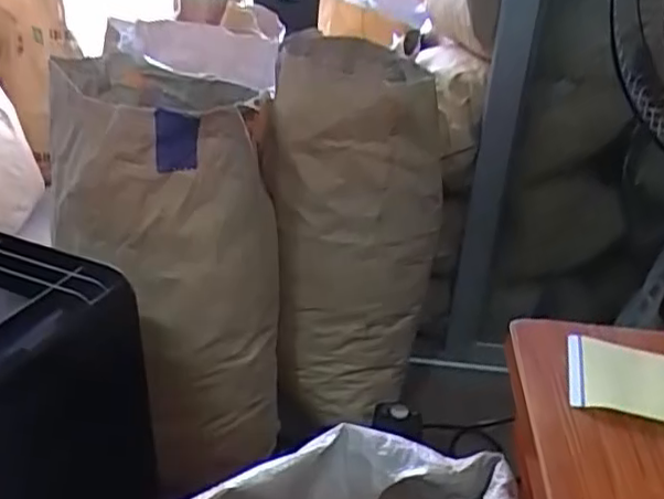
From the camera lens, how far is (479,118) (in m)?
1.16

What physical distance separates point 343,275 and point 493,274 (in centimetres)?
40.9

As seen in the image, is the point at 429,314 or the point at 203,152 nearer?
the point at 203,152

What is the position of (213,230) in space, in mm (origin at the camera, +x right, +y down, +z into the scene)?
(-153, -25, 887)

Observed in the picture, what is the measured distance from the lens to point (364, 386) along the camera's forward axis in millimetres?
1212

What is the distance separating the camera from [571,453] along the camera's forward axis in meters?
0.48

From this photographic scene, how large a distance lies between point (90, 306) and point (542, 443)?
39.6 cm

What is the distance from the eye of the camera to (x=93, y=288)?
0.62 meters

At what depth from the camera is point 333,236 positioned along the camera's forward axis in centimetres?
106.7

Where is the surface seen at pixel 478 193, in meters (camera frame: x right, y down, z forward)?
(0.265, -0.101, 1.247)

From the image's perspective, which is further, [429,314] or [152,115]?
[429,314]

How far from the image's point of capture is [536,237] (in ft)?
4.33

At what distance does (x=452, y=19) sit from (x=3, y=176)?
3.959 feet

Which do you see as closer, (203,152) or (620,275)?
(203,152)

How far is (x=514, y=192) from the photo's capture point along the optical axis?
1.26 meters

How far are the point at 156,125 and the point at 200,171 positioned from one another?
0.252 ft

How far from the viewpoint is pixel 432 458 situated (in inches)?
22.69

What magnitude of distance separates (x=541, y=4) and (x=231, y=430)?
80.3 centimetres

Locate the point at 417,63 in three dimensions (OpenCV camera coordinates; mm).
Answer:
(170, -369, 1366)

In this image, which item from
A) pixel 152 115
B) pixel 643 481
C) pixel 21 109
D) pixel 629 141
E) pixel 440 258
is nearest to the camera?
pixel 643 481

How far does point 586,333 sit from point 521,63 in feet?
1.97

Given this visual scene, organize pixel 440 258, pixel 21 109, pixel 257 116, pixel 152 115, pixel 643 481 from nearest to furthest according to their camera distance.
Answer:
pixel 643 481, pixel 152 115, pixel 257 116, pixel 440 258, pixel 21 109

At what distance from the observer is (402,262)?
3.649ft
